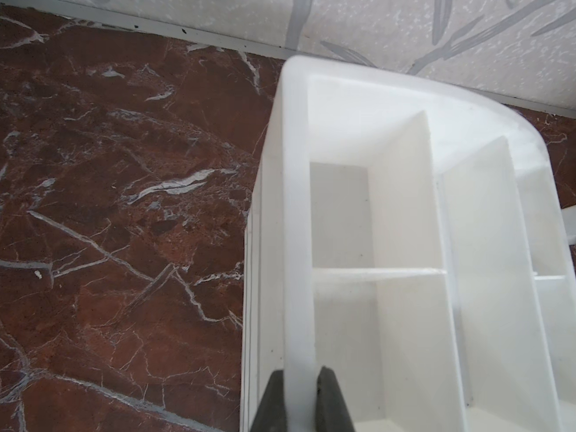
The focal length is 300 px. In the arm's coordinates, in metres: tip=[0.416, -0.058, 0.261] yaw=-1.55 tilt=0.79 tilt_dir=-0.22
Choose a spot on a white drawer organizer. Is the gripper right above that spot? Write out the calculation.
White drawer organizer: at (408, 211)
Spot straight below the gripper: (303, 384)
Gap right in the image ≈ 0.050 m
Gap up in the image ≈ 0.061 m
Image right, in the arm's axes = (cos(yaw), sin(yaw)) = (cos(-1.55), sin(-1.55)) = (0.021, -1.000)
Image up, in the arm's axes = (-sin(yaw), cos(yaw)) = (1.000, 0.021)
Move = gap right × image right + gap up × image up = 0.050 × (0.021, -1.000) + 0.061 × (1.000, 0.021) = (0.062, -0.049) m
New position = tip + move = (0.416, -0.058) + (0.062, -0.049) = (0.478, -0.107) m
Distance to move = √(0.062² + (-0.049)²) = 0.079 m
Lined up (within 0.02 m)? 0.079 ≥ 0.02, so no
